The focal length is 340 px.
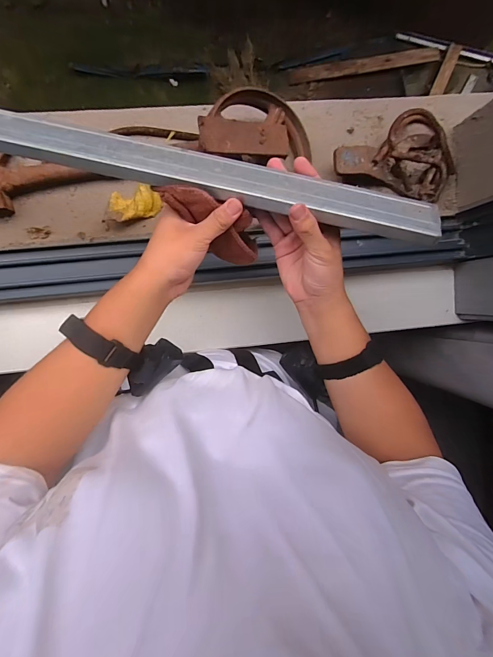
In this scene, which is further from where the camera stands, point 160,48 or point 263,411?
point 160,48

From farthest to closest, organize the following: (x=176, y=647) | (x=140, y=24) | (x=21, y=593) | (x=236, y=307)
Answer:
(x=140, y=24), (x=236, y=307), (x=21, y=593), (x=176, y=647)

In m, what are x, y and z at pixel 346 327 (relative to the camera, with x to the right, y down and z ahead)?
(0.114, -0.002, 0.384)

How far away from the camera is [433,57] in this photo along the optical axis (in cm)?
191.7

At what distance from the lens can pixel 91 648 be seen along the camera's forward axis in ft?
0.50

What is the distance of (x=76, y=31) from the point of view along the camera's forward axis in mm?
1762

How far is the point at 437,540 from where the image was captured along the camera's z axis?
0.25 meters

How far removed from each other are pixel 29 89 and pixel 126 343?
7.117ft

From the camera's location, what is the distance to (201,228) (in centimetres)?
34.0

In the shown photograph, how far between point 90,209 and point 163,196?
0.943ft

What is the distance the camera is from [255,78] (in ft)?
6.05

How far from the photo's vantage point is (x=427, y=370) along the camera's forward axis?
2.422ft

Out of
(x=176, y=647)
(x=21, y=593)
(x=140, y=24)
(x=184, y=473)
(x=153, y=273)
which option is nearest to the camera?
(x=176, y=647)

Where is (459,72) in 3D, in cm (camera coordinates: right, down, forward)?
(127.9, -153.8, 201.0)

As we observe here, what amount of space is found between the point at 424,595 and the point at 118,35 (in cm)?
246.0

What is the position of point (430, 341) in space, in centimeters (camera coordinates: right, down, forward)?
(38.9, 2.8, 70.9)

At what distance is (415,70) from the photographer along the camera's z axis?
6.324 feet

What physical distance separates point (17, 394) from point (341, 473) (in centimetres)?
30.5

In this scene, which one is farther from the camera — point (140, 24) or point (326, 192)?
point (140, 24)

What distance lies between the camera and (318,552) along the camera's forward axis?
0.651 feet

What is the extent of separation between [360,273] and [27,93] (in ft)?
6.76

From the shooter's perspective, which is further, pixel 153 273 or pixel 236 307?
pixel 236 307

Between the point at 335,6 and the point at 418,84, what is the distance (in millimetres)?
630
